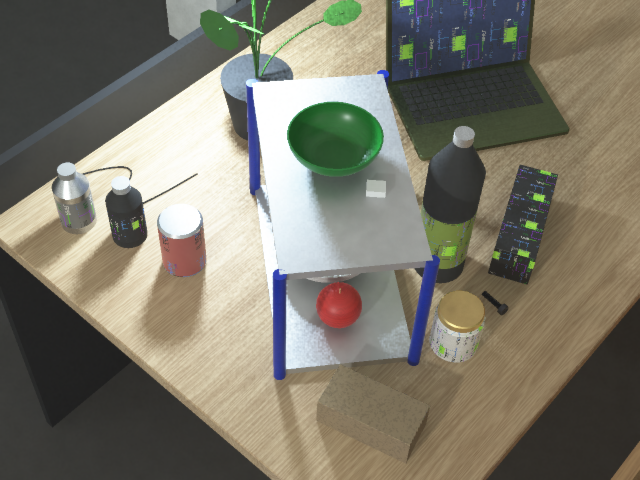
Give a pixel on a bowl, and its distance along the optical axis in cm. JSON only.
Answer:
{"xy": [335, 138], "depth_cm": 150.4}

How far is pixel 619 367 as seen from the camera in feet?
7.91

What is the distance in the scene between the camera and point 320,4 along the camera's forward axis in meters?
2.13

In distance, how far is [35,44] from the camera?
3093 mm

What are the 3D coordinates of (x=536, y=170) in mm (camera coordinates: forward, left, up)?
(1742, -381, 122)

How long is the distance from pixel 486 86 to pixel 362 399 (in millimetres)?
788

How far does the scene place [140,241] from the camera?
169.3cm

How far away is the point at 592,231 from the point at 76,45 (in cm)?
192.8

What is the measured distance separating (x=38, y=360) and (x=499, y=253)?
3.322ft

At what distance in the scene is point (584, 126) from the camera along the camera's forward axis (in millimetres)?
1918

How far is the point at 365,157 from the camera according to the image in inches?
57.94

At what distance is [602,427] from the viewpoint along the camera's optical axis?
2.31 m

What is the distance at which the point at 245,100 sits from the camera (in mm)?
1759

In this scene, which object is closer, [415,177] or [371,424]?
[371,424]

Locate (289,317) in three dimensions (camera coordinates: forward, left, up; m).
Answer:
(1.596, 0.049, -0.125)

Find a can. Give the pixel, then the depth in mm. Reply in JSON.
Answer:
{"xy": [182, 240], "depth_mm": 1578}

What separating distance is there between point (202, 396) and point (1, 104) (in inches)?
67.72

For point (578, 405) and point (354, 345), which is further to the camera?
point (578, 405)
